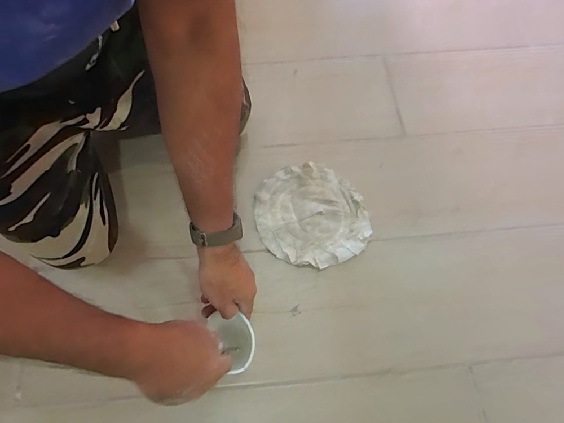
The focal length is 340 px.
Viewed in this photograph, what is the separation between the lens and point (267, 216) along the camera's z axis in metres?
0.575

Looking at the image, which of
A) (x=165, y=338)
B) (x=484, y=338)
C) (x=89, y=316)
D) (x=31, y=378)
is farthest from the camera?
(x=484, y=338)

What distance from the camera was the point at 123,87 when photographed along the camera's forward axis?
466 millimetres

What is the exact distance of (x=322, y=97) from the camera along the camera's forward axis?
2.231 ft

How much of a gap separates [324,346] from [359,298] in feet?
0.305

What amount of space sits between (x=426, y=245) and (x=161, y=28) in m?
0.515

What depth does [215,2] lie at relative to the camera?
0.851 ft

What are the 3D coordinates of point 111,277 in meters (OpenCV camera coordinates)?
(-0.273, 0.106, 0.526)

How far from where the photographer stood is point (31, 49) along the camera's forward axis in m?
0.242

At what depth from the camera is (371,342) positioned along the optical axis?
0.530 metres

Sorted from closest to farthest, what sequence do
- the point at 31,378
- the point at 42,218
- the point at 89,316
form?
the point at 89,316
the point at 42,218
the point at 31,378

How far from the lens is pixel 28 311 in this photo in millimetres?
245

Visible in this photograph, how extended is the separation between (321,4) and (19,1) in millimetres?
881

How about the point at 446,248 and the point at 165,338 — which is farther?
the point at 446,248

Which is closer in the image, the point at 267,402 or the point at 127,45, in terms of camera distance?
the point at 127,45

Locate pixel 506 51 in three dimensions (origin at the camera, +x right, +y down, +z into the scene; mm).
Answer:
(447, -320, 725)

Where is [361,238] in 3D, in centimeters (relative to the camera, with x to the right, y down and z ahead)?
(13.0, 4.5, 58.2)

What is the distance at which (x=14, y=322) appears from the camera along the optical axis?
0.235 metres

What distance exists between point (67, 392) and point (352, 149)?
604 mm

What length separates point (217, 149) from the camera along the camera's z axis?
32.1 cm

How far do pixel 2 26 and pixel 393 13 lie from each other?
807 millimetres

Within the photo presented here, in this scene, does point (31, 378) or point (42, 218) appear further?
point (31, 378)

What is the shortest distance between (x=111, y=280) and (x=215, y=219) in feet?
0.928
